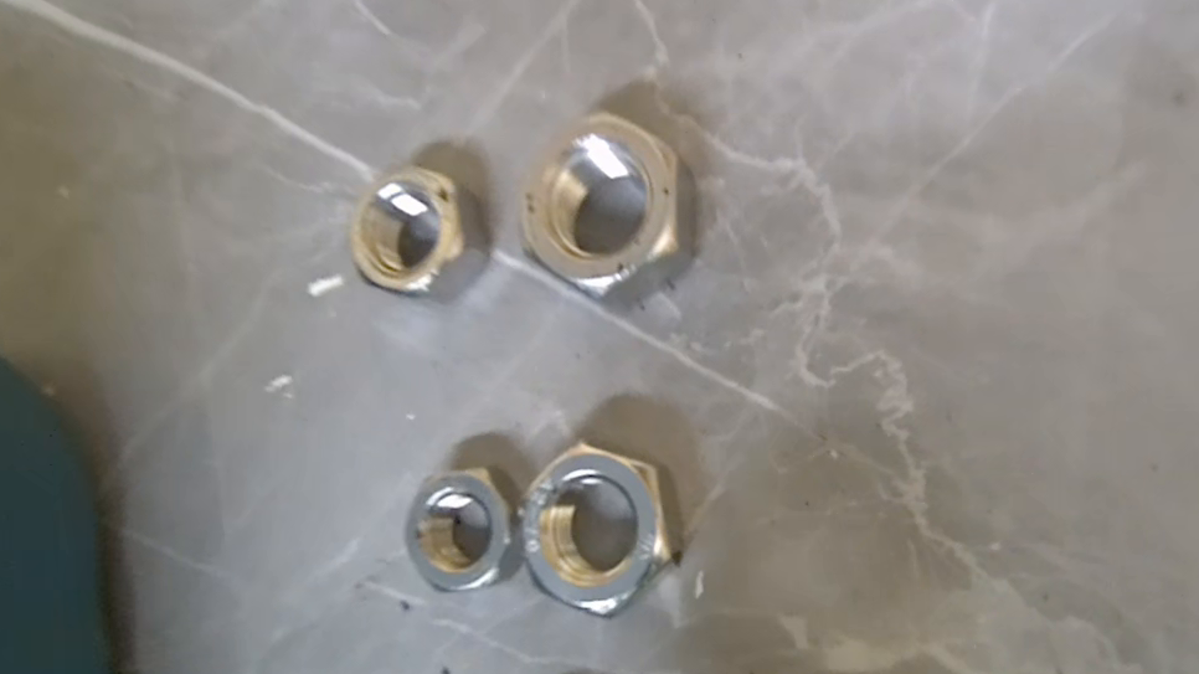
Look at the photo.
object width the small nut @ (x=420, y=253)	2.2 cm.
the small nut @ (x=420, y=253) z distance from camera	14.1 cm.
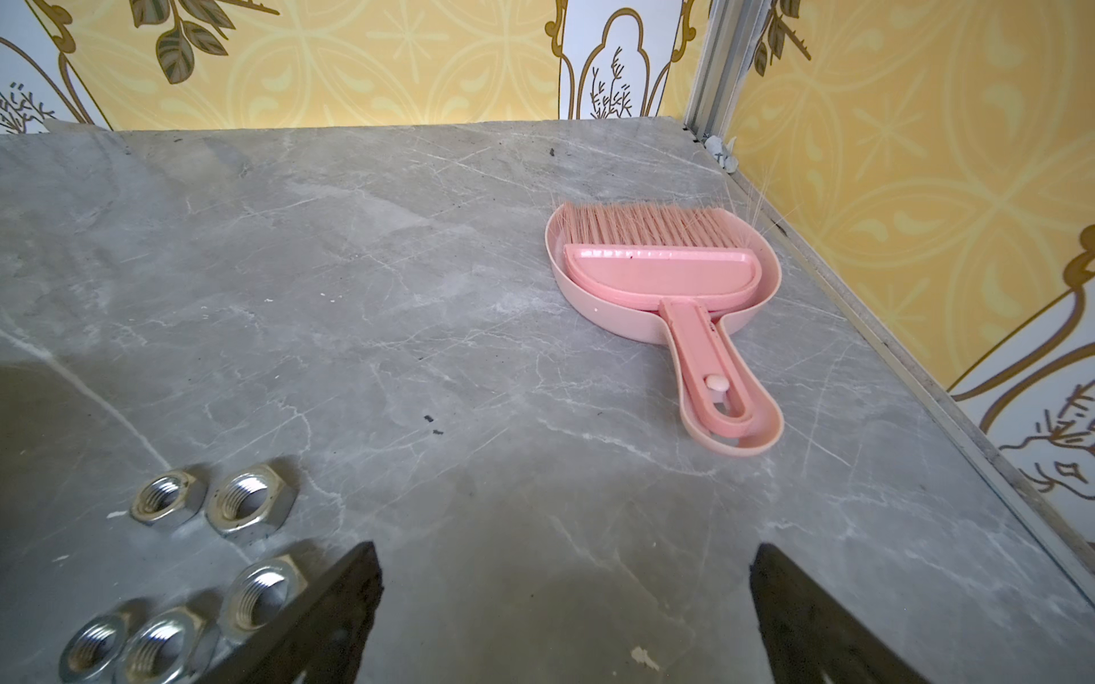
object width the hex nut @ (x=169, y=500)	2.3 cm.
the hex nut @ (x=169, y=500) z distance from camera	15.4 cm.
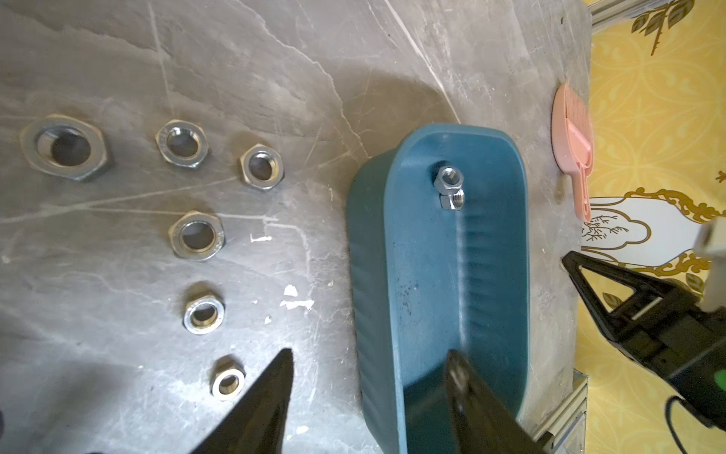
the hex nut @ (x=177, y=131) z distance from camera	13.0 cm.
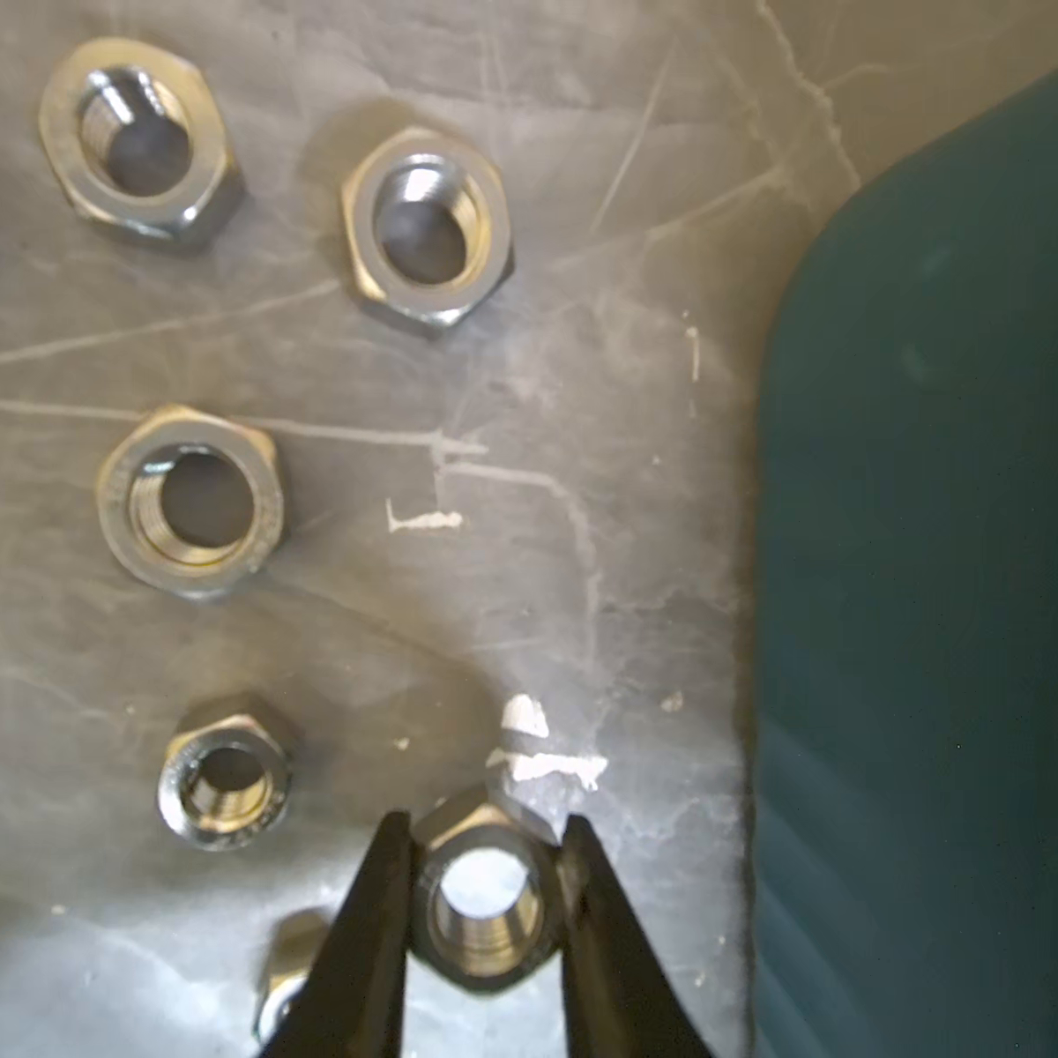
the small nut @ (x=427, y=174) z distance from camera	8.6 cm.
